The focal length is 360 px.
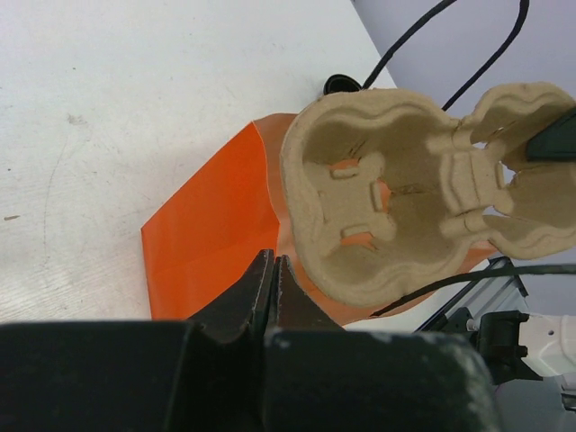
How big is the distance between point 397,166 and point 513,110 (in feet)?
0.249

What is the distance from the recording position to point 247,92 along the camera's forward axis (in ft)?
1.765

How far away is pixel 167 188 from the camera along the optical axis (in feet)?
1.404

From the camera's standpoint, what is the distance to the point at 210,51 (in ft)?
1.724

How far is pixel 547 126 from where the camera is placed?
231mm

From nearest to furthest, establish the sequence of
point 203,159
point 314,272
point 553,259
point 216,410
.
point 216,410 < point 314,272 < point 203,159 < point 553,259

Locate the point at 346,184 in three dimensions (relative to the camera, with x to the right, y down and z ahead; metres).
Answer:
(0.035, -0.021, 0.209)

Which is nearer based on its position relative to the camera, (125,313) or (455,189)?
(455,189)

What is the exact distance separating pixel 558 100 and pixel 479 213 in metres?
0.101

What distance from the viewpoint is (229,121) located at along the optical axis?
0.505 metres

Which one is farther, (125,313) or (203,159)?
(203,159)

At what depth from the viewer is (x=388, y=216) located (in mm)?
217

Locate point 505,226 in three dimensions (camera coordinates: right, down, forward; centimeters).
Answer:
(13.7, 0.4, 21.9)

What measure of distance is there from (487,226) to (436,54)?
0.671 meters

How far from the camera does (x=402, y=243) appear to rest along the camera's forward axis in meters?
0.204

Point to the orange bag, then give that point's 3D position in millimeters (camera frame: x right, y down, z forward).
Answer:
[207,234], at (-55, 10, 250)

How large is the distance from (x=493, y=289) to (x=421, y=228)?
618mm

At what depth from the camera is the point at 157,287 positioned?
33.9 cm
